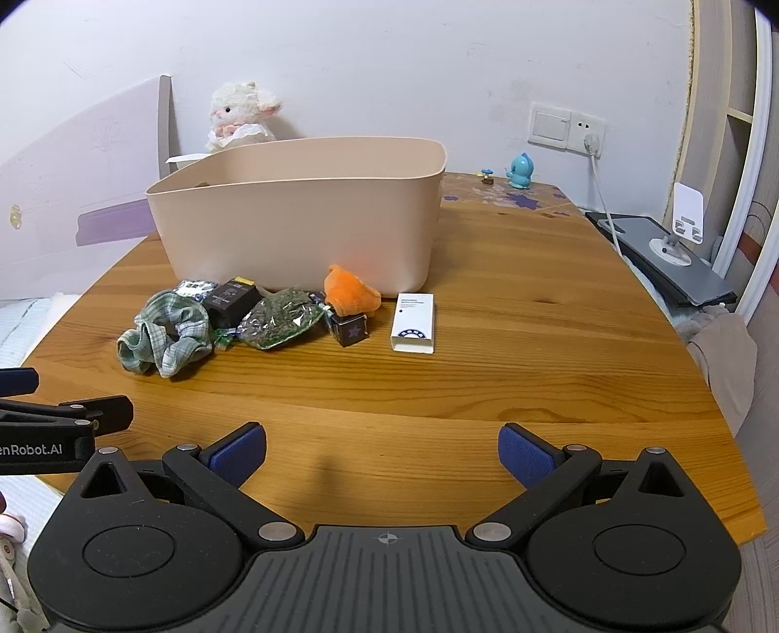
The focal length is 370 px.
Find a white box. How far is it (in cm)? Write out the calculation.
Location: (413, 322)
Edges: (392, 324), (434, 324)
Size in the image = 434 - 392 = 42 px
True size ~ 3.3 cm
Depth = focal length * true size / size in the image = 370 * 3.3 / 42 = 29.1 cm
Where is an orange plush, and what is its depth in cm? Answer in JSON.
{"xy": [351, 291], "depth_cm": 26.9}
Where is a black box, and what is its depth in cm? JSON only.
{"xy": [228, 302], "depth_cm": 28.7}
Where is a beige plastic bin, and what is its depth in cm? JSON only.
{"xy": [302, 219], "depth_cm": 27.6}
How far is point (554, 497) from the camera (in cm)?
6.7
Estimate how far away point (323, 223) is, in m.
0.278
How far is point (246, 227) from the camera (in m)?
0.286
